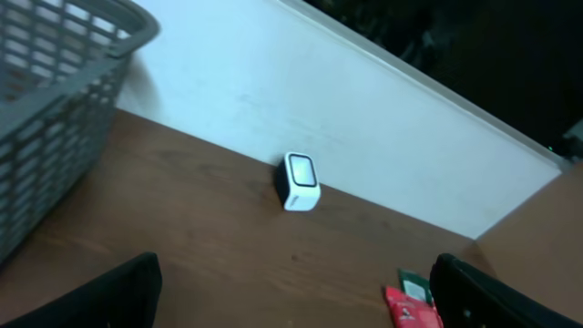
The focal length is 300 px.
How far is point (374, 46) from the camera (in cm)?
63.7
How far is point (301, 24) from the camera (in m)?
0.579
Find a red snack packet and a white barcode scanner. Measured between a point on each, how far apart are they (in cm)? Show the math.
Red snack packet: at (414, 314), depth ≈ 59.4 cm
White barcode scanner: at (296, 177), depth ≈ 68.0 cm
Difference in the image plane ≈ 36.3 cm
Depth difference = 68.0 - 59.4 = 8.6 cm
Distance = √(difference in the image plane² + depth difference²) = √(36.3² + 8.6²) = 37.3 cm
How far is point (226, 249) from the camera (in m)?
0.538
